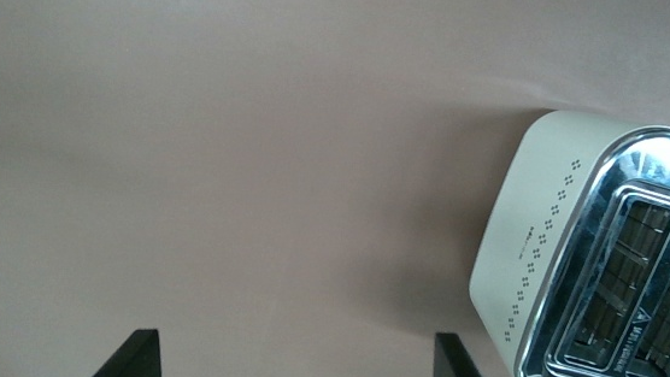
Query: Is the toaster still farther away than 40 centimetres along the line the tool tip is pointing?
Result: no
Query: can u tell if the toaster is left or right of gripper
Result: right
